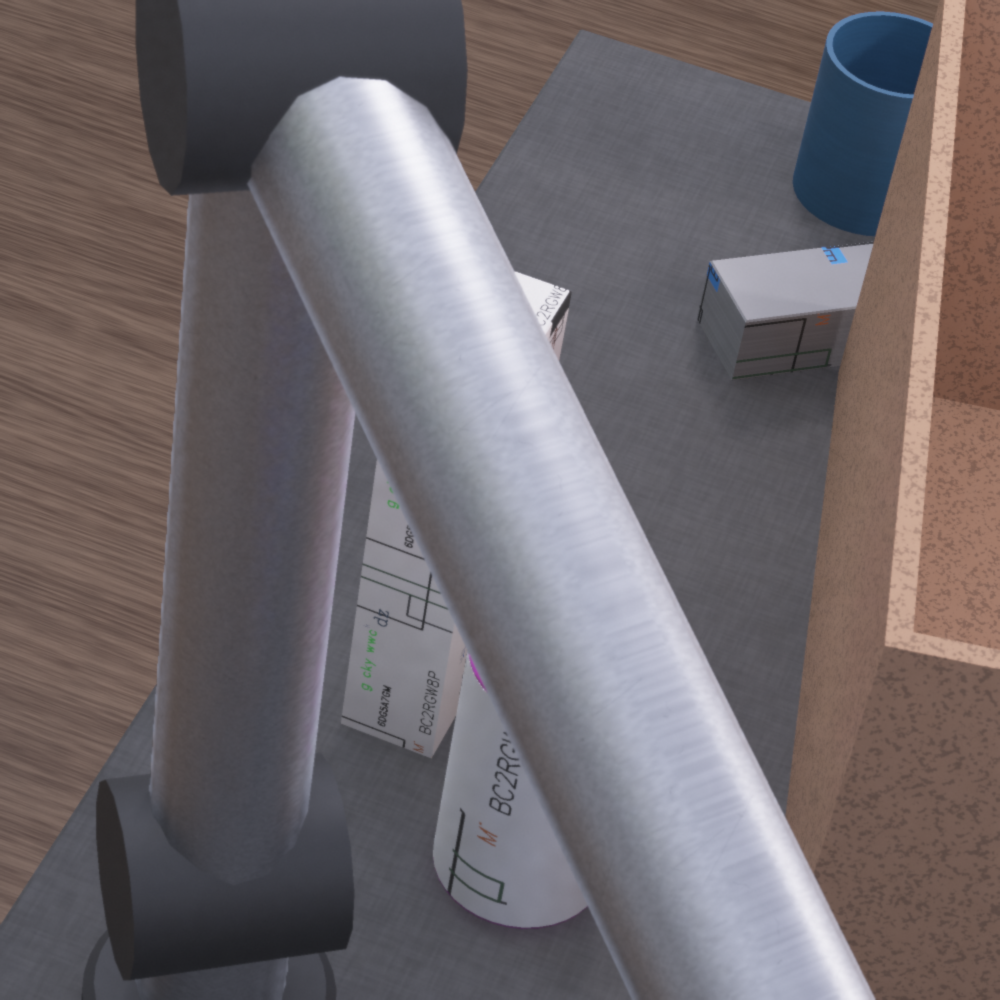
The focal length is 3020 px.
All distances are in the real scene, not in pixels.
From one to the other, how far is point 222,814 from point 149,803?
38mm

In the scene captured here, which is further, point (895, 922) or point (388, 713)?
point (388, 713)

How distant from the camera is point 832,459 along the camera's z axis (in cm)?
133.1

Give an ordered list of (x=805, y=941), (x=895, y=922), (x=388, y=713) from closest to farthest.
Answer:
(x=805, y=941), (x=895, y=922), (x=388, y=713)

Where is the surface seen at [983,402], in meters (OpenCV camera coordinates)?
(0.223, -0.045, 1.390)

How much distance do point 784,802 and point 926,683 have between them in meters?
0.244

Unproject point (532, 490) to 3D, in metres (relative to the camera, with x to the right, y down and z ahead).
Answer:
(0.008, -0.002, 0.735)

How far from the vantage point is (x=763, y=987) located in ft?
2.292

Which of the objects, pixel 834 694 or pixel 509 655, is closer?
pixel 509 655

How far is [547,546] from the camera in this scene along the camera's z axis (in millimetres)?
731

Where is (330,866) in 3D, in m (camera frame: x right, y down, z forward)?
(-0.056, 0.120, 0.992)

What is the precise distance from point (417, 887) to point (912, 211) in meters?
0.326

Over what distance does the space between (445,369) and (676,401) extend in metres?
0.633

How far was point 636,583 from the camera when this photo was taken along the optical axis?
733mm

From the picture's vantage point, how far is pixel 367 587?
1.147 metres

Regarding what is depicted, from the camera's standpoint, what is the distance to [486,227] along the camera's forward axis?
77.1 cm

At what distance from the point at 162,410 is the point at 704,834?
61.59 inches

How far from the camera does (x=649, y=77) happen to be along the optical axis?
1.554m

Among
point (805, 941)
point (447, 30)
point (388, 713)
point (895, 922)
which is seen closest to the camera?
point (805, 941)

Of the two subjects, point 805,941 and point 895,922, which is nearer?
point 805,941

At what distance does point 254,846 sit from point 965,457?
50.4cm

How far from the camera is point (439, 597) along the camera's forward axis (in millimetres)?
1136

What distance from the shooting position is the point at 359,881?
3.758ft
